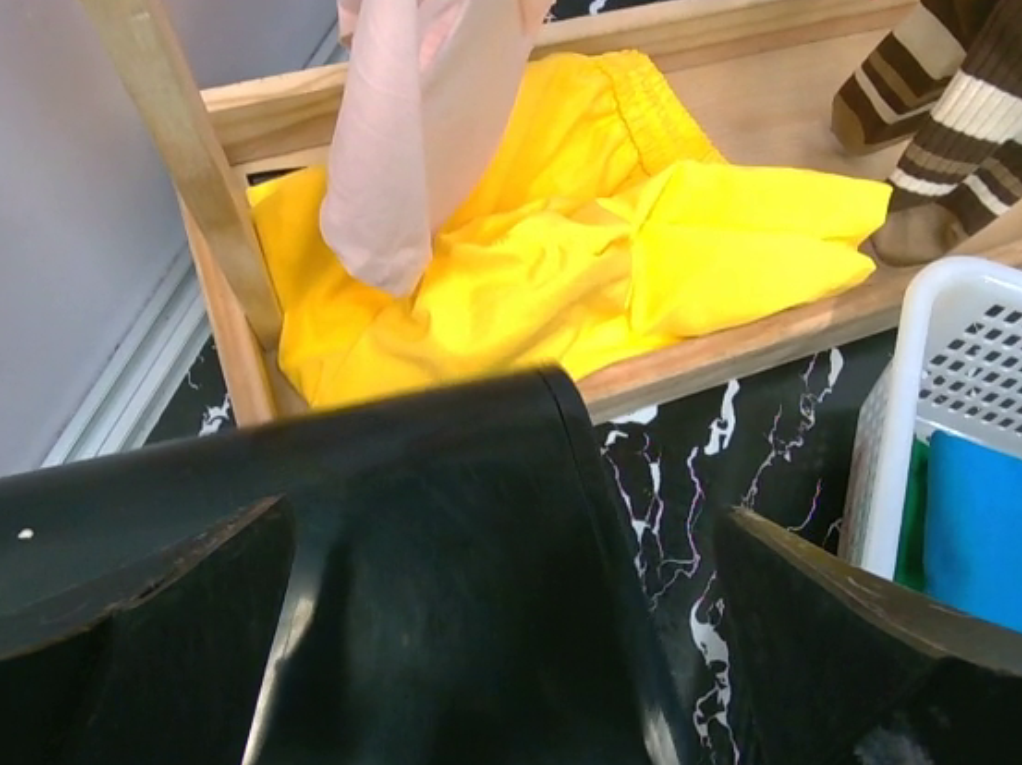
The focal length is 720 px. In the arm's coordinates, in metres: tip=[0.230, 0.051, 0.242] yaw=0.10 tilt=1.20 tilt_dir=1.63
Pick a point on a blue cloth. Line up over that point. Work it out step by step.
Blue cloth: at (1013, 527)
Spot straight below the gripper: (494, 540)
Offset right in the image ≈ 0.244 m
Offset up in the image ≈ 0.034 m
Image right, in the arm's axes = (cos(yaw), sin(yaw)) = (cos(0.10), sin(0.10)) = (0.995, 0.100)
Image up, in the arm's axes = (-sin(yaw), cos(yaw)) = (-0.100, 0.995)
Move = offset right × image right + offset up × image up = 0.244 × (0.995, 0.100) + 0.034 × (-0.100, 0.995) = (0.239, 0.058) m
New position = tip + move = (0.230, 0.051) + (0.239, 0.058) = (0.469, 0.109) m
Length of the move = √(0.239² + 0.058²) = 0.246 m
Lined up to begin with (within 0.02 m)? 0.246 ≥ 0.02, so no
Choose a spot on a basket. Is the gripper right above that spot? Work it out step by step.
Basket: at (997, 364)
Spot straight below the gripper: (494, 540)
Offset right in the image ≈ 0.288 m
Offset up in the image ≈ 0.132 m
Image right, in the arm's axes = (cos(yaw), sin(yaw)) = (cos(0.10), sin(0.10)) = (0.995, 0.100)
Image up, in the arm's axes = (-sin(yaw), cos(yaw)) = (-0.100, 0.995)
Move = offset right × image right + offset up × image up = 0.288 × (0.995, 0.100) + 0.132 × (-0.100, 0.995) = (0.273, 0.160) m
New position = tip + move = (0.230, 0.051) + (0.273, 0.160) = (0.503, 0.211) m
Length of the move = √(0.273² + 0.160²) = 0.316 m
Lined up (within 0.02 m)? 0.316 ≥ 0.02, so no
